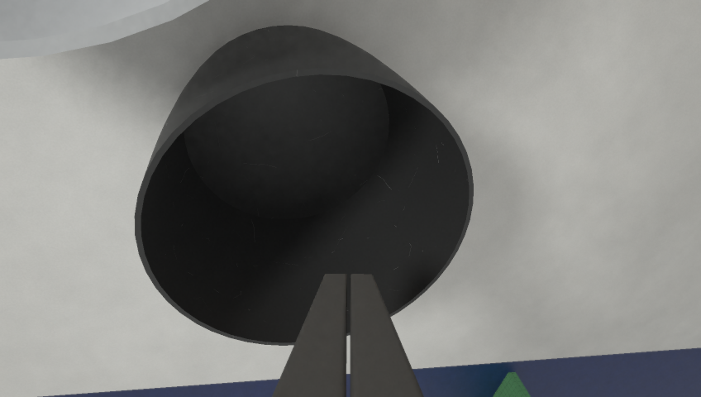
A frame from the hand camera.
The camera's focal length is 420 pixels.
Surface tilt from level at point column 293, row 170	0°
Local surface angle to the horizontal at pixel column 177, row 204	86°
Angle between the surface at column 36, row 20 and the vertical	10°
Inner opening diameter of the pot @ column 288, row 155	10.7 centimetres
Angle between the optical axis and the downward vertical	36°
